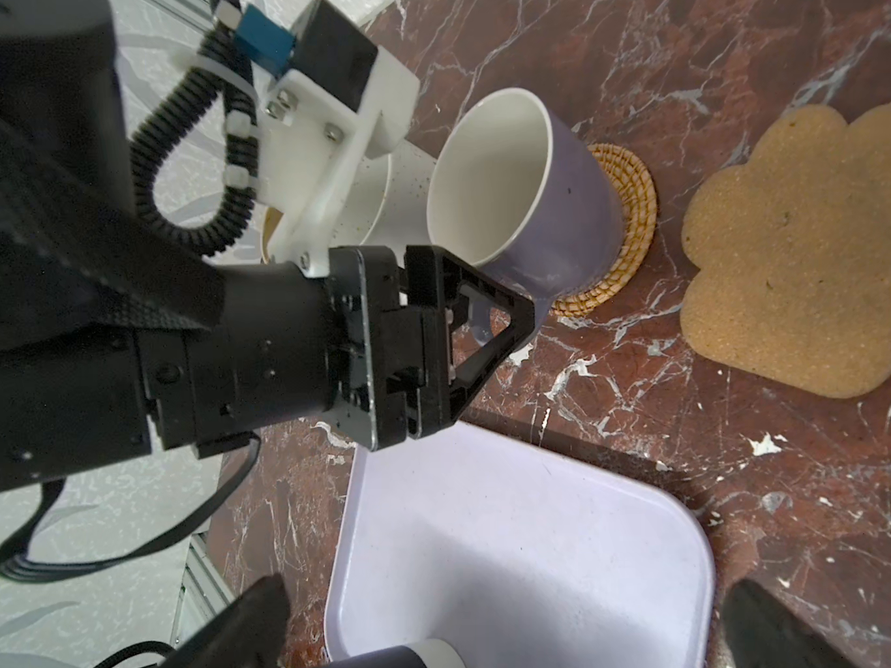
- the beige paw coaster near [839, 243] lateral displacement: Right by 152 millimetres.
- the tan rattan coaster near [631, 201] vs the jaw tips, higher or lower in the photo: Higher.
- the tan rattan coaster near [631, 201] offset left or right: Right by 84 millimetres.
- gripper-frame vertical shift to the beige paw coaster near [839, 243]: Up by 38 millimetres.
